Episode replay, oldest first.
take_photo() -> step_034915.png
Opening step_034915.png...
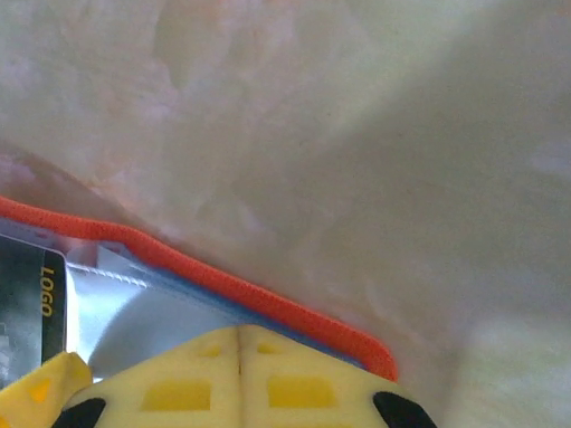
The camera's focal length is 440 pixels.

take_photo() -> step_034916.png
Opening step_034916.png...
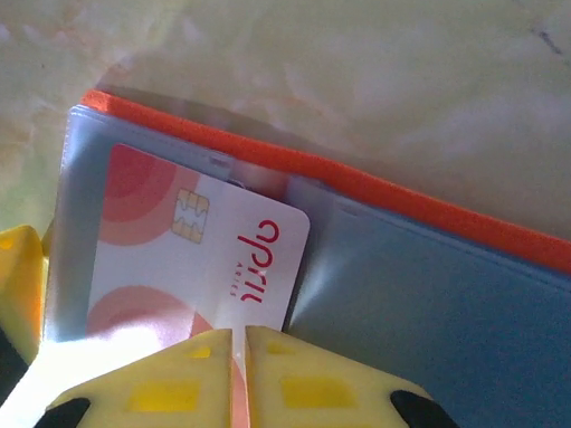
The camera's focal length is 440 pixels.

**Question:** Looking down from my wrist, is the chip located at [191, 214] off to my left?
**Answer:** yes

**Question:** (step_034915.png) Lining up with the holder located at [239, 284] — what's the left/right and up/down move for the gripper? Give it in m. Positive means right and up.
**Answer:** [0.000, 0.008]

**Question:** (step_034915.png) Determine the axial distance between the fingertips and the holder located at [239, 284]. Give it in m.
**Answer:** 0.012

